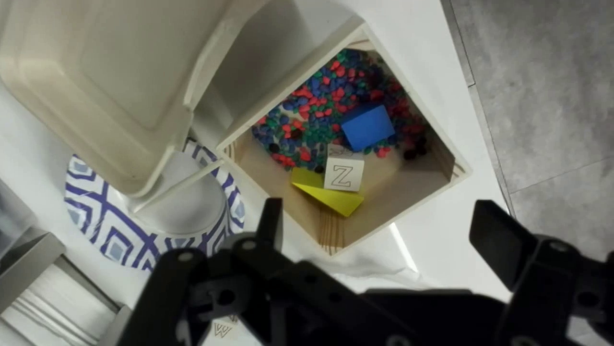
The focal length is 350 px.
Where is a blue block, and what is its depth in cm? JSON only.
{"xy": [368, 127], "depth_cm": 27.6}
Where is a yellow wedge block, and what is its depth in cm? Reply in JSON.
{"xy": [331, 194], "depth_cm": 29.9}
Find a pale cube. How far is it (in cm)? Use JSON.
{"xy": [343, 174], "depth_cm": 28.7}
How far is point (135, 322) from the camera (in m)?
0.082
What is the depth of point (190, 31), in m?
0.226
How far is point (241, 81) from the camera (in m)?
0.286
